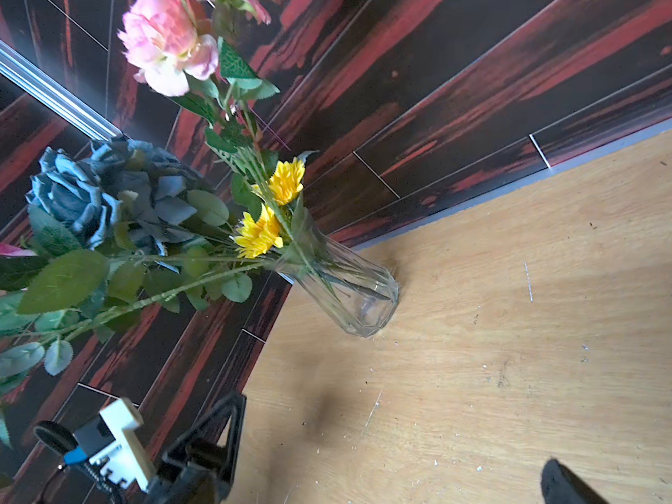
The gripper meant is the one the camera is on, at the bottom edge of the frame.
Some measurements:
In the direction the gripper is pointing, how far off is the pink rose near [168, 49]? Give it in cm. ~22.9 cm
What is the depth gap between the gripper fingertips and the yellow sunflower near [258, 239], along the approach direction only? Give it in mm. ~326 mm
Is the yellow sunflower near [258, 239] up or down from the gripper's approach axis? down
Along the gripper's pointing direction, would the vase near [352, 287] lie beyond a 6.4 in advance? yes
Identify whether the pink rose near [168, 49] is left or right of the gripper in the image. left
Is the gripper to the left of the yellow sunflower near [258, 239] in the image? no
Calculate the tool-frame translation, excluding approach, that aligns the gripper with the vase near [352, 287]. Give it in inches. left by 1.2 in, down by 4.4 in
